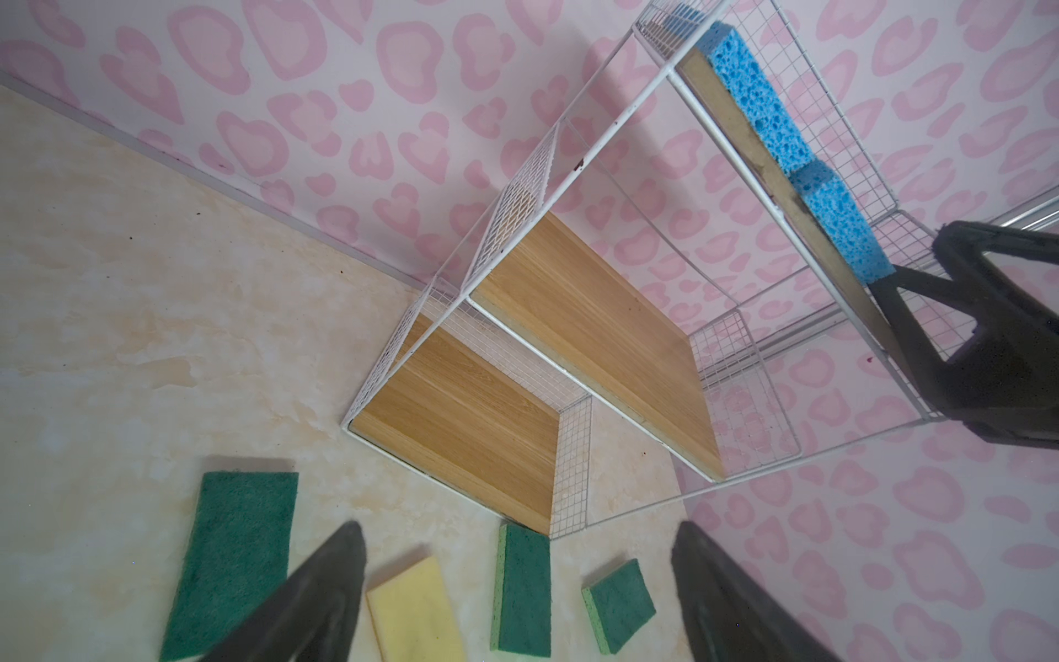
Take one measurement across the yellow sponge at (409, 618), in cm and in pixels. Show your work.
Real size ≈ 7.3 cm
Edge pixels: (374, 628), (452, 608)
Apparent size = √((452 - 374)² + (628 - 608)²) = 81 px
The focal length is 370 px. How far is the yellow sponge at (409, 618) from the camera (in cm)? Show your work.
Distance = focal length · real size / apparent size = 370 · 7.3 / 81 = 33.3 cm
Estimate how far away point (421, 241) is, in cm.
55.6
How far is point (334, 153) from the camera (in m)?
0.455
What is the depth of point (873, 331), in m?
0.227
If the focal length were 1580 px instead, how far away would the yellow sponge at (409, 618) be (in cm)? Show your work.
Distance = focal length · real size / apparent size = 1580 · 7.3 / 81 = 142.4 cm
